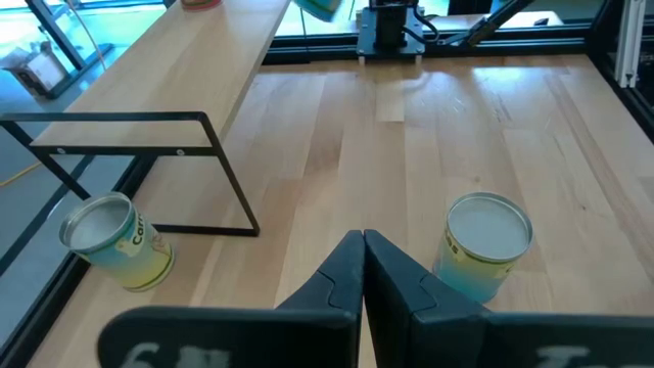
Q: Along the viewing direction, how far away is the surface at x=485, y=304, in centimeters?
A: It's 32.8 centimeters away.
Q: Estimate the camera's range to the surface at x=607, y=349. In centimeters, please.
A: 3.6 centimeters, roughly.
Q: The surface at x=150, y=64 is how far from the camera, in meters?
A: Roughly 0.408 meters.
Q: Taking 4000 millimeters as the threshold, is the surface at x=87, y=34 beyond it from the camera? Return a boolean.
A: False
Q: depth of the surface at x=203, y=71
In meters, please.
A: It's roughly 0.386 meters from the lens.
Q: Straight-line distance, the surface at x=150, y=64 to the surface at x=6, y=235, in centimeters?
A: The distance is about 173.0 centimeters.
